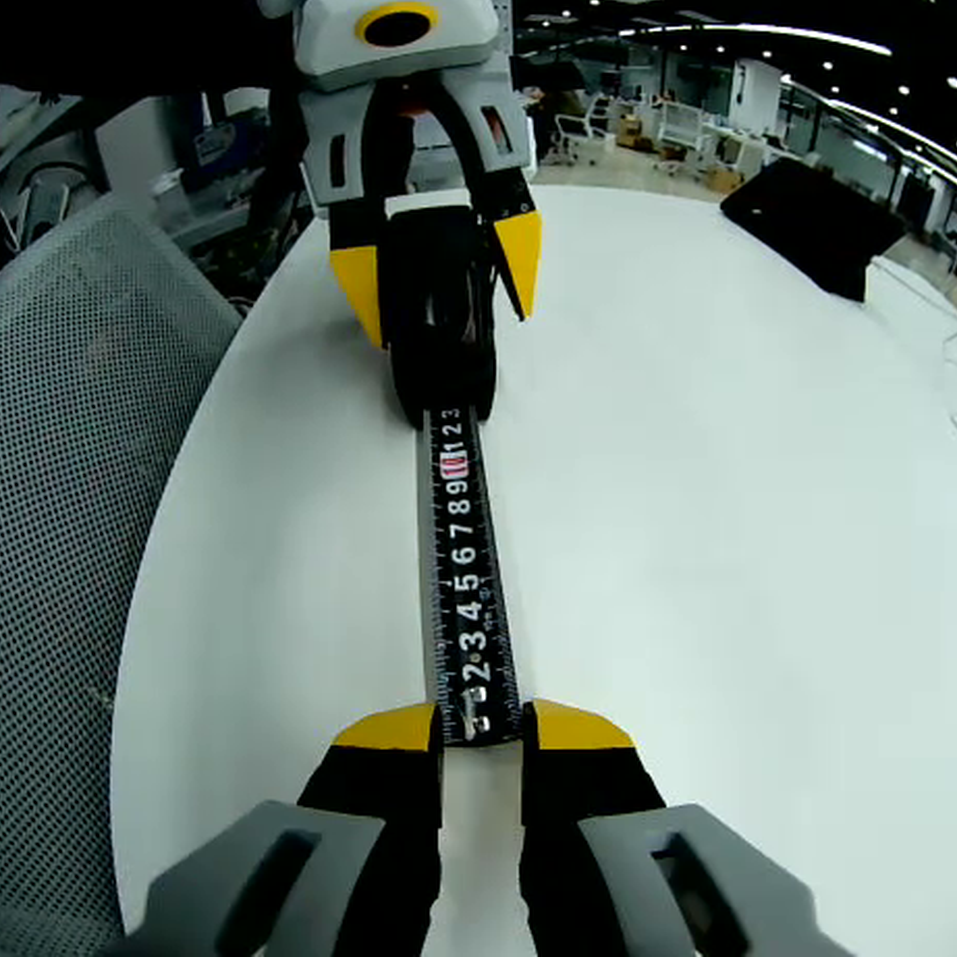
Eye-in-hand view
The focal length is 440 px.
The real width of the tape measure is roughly 0.9 in.
